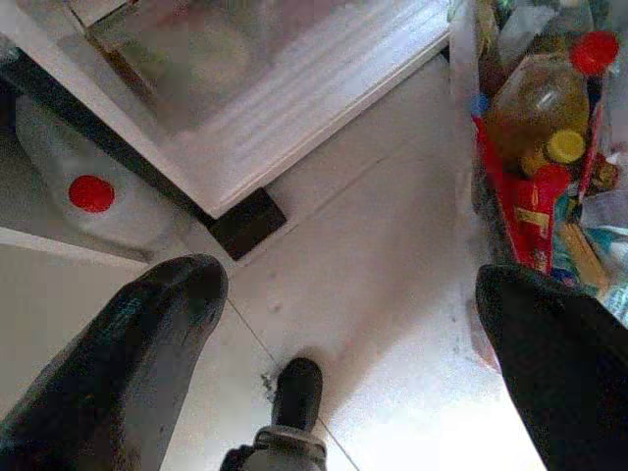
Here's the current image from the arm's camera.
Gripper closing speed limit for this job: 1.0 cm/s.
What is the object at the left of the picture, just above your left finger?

It is a whitish plastic container with a red cap.

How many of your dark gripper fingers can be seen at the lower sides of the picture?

Two fingers

Work out how far the black block at <245, 221> is from the camera's viewpoint.

0.629 m

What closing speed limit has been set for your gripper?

The gripper closing speed limit is 1.0 cm/s.

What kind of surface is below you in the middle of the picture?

A pale tiled floor

Tell me if the red cap at <94, 196> is nearer to the camera than 1 m. Write 1 for yes and 0 for no.

1

